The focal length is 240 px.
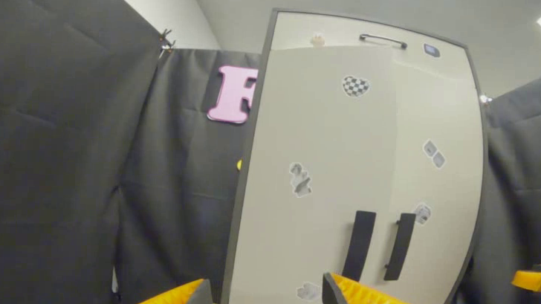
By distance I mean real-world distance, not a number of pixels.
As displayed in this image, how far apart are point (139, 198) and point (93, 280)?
0.455 meters

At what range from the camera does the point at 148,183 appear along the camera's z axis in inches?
33.59

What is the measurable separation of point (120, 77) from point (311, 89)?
84.7 cm

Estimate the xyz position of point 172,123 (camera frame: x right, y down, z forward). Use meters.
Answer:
(-0.413, -0.139, 0.942)

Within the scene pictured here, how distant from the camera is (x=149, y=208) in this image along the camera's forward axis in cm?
82.7

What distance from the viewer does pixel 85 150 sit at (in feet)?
2.187

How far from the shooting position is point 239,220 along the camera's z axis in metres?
0.388

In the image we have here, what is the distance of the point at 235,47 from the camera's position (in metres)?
2.497

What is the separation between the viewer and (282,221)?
14.65 inches

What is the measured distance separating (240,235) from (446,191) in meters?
0.392

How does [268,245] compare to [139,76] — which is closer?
[268,245]

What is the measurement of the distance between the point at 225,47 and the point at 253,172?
8.492ft

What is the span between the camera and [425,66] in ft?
1.313

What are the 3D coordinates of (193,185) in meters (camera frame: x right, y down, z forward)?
(-0.299, 0.147, 0.880)

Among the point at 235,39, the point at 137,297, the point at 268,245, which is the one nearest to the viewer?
the point at 268,245

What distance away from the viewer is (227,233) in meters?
0.838

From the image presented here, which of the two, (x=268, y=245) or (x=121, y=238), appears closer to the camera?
(x=268, y=245)

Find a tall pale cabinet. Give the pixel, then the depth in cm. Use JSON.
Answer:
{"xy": [310, 134], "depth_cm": 38.6}
